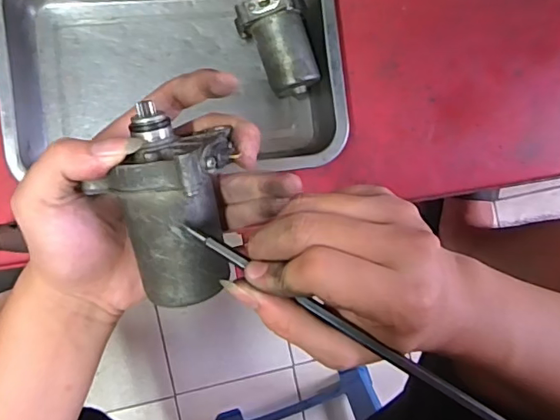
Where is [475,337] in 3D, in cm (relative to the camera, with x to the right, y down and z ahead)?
(10.5, 6.9, 27.8)

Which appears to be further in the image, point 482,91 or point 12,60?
point 482,91

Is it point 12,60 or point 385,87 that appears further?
point 385,87

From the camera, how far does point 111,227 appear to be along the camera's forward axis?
0.910 feet

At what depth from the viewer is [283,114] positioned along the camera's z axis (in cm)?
53.3

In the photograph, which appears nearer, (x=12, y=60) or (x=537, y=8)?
(x=12, y=60)

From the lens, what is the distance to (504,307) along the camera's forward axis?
0.285m

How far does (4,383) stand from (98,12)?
37.2 cm

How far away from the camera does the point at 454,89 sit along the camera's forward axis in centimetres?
55.1

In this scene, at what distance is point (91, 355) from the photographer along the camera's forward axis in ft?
0.983

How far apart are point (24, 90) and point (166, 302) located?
1.018 ft

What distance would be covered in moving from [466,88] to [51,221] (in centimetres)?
45.1

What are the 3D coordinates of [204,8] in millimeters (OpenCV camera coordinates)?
(-76, -203, 523)

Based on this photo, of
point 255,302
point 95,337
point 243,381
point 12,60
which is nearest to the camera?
point 255,302

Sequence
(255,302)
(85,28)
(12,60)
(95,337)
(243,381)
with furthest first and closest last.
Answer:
(243,381), (85,28), (12,60), (95,337), (255,302)

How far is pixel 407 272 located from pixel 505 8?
0.455 m

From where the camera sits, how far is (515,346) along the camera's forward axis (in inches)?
11.09

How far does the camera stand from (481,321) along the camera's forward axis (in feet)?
0.911

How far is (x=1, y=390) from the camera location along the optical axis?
27.4cm

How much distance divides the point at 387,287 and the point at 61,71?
1.374 feet

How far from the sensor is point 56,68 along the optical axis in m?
0.501

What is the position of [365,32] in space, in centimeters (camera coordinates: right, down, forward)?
(8.8, -18.3, 53.7)

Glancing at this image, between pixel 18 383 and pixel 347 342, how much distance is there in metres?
0.178
